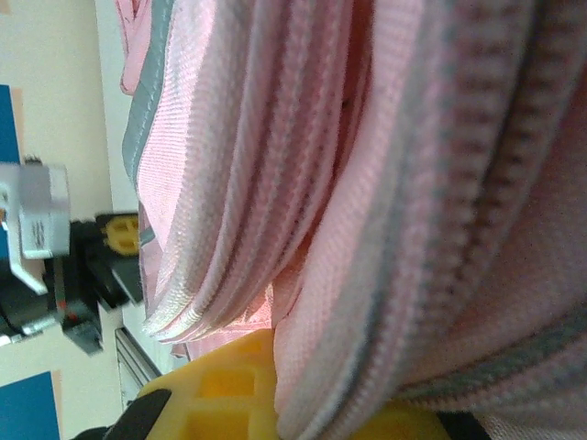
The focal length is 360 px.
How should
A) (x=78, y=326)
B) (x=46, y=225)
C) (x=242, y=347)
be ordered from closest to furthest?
(x=242, y=347)
(x=46, y=225)
(x=78, y=326)

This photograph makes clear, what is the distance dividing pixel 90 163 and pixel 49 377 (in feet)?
1.423

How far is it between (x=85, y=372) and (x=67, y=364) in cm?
4.5

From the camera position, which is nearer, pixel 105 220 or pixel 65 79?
pixel 105 220

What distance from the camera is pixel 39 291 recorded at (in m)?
0.239

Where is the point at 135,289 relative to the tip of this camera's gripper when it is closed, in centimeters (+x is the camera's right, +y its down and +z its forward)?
(-11.8, 1.9, 17.4)

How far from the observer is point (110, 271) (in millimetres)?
252

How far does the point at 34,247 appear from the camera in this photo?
0.711ft

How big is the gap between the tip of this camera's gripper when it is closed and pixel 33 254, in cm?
20.7

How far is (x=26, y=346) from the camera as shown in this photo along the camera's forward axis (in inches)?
26.80

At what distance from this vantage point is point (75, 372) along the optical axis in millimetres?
747

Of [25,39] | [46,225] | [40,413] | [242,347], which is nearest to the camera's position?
[242,347]

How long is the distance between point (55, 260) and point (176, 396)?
0.732 ft

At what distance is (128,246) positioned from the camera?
264mm

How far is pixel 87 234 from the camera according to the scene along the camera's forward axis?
25.8cm

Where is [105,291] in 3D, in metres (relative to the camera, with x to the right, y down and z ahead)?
(-0.137, 0.054, 0.264)

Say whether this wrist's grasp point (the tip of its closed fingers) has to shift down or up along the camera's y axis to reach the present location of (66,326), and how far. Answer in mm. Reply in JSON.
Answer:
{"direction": "down", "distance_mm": 39}

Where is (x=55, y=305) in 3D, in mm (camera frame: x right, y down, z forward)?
(-159, 59, 241)

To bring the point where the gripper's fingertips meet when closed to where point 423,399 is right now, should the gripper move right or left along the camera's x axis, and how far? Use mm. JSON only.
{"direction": "right", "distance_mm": 21}

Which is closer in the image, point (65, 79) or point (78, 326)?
point (78, 326)

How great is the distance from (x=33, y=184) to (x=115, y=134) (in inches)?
17.43

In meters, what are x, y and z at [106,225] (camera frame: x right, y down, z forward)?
(-0.140, 0.005, 0.272)

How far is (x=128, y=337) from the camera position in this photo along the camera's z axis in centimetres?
71.8

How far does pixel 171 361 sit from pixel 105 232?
0.324 m

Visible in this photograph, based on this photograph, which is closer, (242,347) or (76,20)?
(242,347)

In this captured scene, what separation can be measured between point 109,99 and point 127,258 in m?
0.449

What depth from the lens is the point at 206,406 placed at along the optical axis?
0.059m
